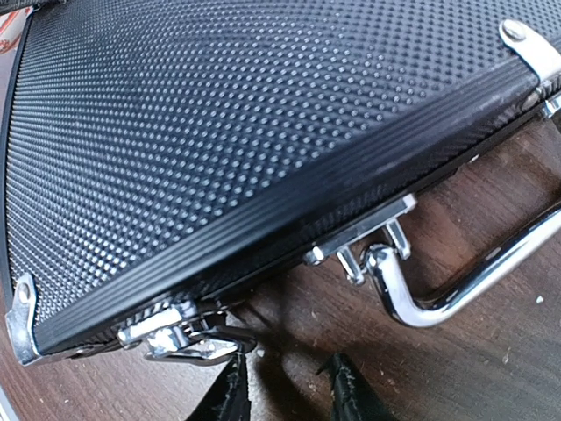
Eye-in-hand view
- Can you estimate how far the chrome handle located at [456, 294] is from the silver latch located at [180, 337]? No need to be exact.
- Approx. 83mm
- depth of the chrome handle located at [456, 294]
No need to be exact.
- Approx. 83mm
- Give me the depth of the silver latch located at [180, 337]. No need to be exact.
- Approx. 61mm
- Is the surface at [422, 318] less than 38mm away from where the picture was taken?
- No
- Based on this photo, what's the distance between the surface at [442, 224] and the surface at [236, 360]? No need to be exact.
- Approx. 83mm
- Estimate depth: the surface at [404, 219]. No need to be exact.
- Approx. 99mm
